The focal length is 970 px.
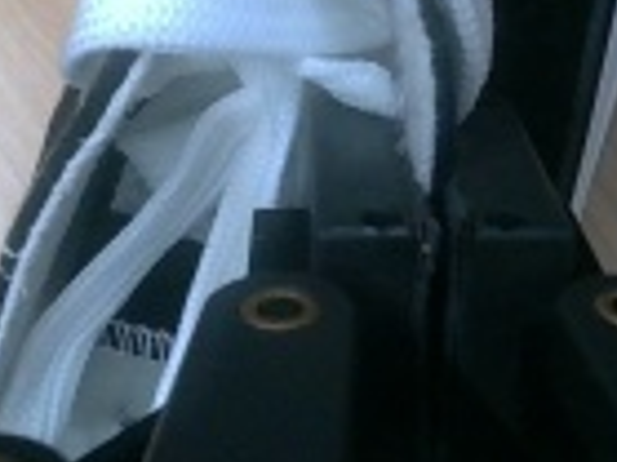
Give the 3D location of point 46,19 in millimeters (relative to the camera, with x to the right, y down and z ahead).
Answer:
(-70, -57, 254)

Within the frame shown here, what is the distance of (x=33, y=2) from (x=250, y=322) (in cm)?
20.6

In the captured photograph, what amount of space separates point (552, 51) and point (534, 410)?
6.6cm

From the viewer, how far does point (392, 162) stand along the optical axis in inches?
3.59

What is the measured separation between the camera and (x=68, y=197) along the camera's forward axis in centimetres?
12.1

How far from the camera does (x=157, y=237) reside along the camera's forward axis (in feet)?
0.411

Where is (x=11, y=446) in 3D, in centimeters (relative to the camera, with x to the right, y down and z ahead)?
(-1.9, 1.4, 6.4)

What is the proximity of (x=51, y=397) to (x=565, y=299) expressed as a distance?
0.260 ft

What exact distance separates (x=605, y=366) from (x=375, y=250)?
21mm

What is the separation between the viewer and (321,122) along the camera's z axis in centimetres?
9.9

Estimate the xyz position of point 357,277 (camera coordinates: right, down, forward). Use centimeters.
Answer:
(0.4, 0.4, 8.1)

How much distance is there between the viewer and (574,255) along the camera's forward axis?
80 mm

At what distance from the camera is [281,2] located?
10.3 centimetres

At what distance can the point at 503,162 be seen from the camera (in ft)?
0.298

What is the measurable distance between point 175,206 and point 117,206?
1.1 cm

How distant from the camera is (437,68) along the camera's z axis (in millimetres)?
103

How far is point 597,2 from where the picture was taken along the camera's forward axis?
128 mm
